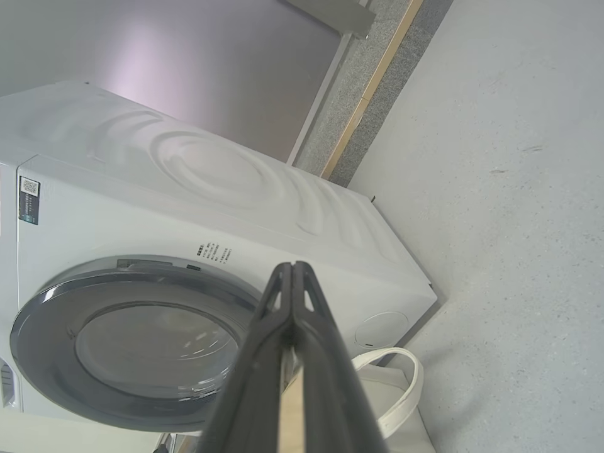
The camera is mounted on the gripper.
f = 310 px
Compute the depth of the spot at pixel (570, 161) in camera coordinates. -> 0.471 m
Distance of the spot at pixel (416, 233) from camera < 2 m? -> yes
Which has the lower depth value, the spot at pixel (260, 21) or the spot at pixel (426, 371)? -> the spot at pixel (426, 371)
